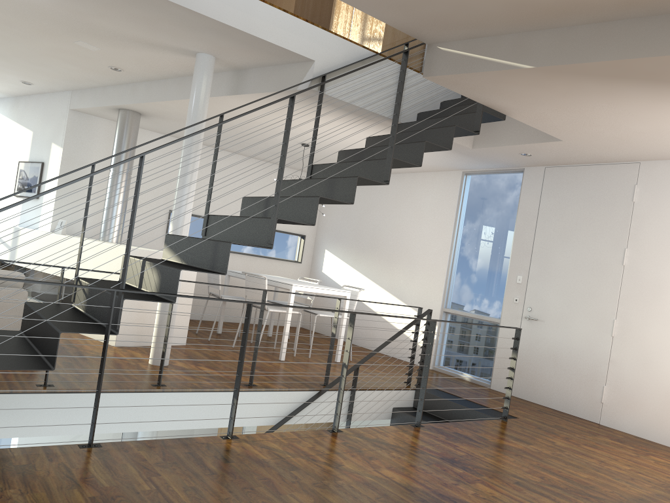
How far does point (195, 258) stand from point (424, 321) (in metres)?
3.76

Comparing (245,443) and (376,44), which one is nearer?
(245,443)

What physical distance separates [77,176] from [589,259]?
210 inches

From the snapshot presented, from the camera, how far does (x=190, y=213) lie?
447 cm

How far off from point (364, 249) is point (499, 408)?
3.18 metres

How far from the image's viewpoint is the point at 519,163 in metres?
5.56

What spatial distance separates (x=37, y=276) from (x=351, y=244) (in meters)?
3.74

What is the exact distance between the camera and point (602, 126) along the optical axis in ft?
13.2

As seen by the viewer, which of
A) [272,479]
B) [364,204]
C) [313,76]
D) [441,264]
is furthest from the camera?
[364,204]

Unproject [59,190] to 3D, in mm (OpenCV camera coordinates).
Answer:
(-3015, -835, 6340)

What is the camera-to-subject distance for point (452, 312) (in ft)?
20.4

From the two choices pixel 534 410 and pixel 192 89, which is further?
pixel 534 410

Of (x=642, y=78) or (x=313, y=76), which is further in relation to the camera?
(x=313, y=76)

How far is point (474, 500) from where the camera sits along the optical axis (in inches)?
104

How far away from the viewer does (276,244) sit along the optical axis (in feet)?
26.7

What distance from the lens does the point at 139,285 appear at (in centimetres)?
322

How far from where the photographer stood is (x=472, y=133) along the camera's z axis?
3.96 m

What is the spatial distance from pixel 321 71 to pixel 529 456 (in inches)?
117

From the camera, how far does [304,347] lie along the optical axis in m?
6.51

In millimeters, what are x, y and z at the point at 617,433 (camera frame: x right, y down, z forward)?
(2218, 1307, 4557)

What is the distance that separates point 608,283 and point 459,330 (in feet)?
5.70

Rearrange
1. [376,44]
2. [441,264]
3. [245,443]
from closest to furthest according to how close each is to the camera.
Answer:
[245,443] < [376,44] < [441,264]

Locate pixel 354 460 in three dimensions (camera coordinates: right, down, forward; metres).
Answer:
(0.10, 0.98, 2.94)
